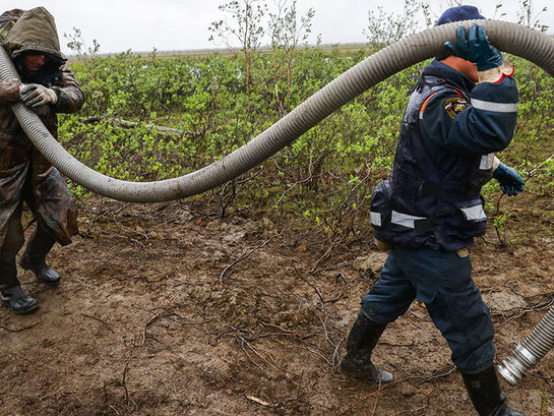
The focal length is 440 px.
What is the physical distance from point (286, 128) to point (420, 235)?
80cm

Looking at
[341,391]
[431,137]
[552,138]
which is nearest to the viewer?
[431,137]

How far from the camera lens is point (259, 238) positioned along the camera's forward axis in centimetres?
437

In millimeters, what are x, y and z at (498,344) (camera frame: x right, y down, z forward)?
(1461, 898, 2820)

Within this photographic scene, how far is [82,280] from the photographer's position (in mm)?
3611

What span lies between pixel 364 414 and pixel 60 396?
1.65 meters

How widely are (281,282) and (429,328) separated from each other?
1.19 metres

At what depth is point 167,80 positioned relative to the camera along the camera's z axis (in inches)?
358

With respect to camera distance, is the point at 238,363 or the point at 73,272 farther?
the point at 73,272

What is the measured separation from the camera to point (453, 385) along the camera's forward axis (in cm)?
247

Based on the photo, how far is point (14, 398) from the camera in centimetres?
245

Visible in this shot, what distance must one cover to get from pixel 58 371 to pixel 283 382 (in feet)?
4.33

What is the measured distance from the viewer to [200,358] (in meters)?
2.69

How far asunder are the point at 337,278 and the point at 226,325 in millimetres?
1081

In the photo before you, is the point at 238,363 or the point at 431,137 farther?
the point at 238,363

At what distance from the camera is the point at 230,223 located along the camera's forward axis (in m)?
4.63

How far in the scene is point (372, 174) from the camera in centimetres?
444

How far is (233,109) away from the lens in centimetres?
695

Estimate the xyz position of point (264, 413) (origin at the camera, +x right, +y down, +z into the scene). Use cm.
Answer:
(-6, 108, 231)

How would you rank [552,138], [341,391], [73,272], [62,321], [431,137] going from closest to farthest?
[431,137] → [341,391] → [62,321] → [73,272] → [552,138]

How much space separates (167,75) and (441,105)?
27.2 feet

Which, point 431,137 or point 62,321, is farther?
point 62,321

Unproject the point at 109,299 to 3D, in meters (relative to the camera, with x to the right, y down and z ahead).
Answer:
(-1.25, 0.68, 3.34)
